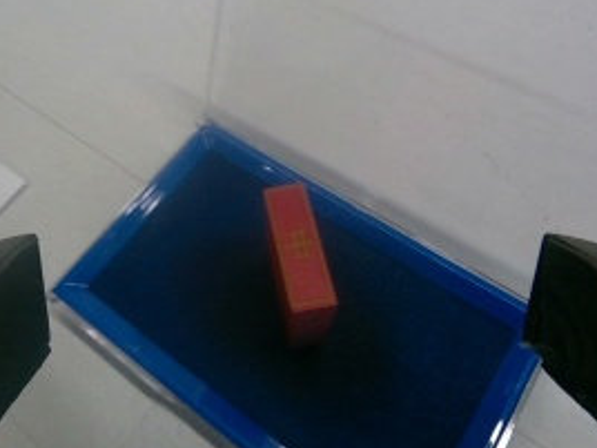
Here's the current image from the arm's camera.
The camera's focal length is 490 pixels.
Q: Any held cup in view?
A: No.
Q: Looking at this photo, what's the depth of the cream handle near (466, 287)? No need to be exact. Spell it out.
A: Can't see any cream handle.
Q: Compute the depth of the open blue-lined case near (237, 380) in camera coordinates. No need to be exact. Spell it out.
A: Fourteen centimetres.
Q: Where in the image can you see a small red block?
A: (299, 261)
